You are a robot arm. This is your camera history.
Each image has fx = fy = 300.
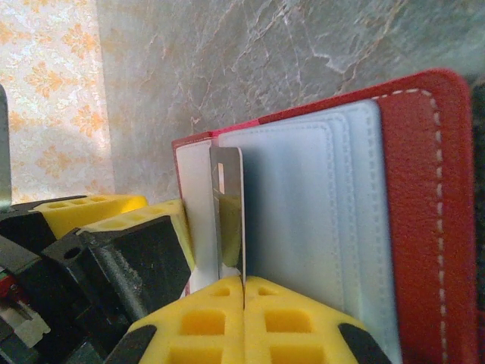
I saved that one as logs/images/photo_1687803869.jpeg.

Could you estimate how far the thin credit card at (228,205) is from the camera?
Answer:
~0.106 meters.
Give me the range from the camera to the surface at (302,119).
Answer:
~0.073 meters.
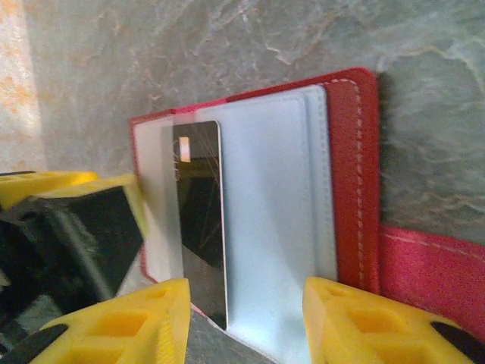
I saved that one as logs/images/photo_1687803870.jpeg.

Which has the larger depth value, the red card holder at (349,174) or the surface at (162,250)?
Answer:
The surface at (162,250).
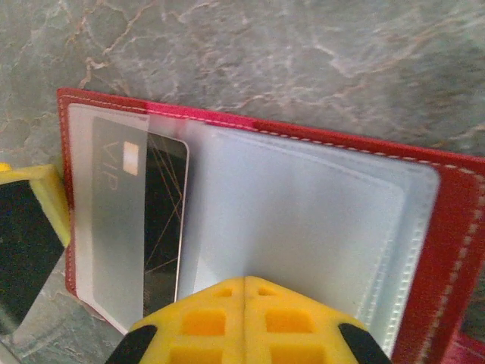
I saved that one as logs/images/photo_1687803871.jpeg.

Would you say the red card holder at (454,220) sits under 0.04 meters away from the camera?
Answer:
No.
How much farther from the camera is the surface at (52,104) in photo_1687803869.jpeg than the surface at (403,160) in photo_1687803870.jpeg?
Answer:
0.450 meters.
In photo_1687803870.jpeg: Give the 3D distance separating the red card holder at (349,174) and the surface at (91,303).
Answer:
~0.134 meters.
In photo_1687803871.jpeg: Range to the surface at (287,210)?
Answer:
~0.083 meters.
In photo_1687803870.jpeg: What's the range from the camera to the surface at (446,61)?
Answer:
~0.064 meters.
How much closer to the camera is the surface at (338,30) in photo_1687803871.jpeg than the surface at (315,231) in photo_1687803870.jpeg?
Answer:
0.020 meters.
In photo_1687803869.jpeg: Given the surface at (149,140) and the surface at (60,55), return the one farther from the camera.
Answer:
The surface at (60,55).
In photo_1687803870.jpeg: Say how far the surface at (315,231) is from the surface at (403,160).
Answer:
~0.032 meters.
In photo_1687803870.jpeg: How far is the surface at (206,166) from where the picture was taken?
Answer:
~0.125 meters.
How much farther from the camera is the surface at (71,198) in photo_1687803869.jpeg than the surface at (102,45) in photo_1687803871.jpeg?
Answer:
0.064 meters.
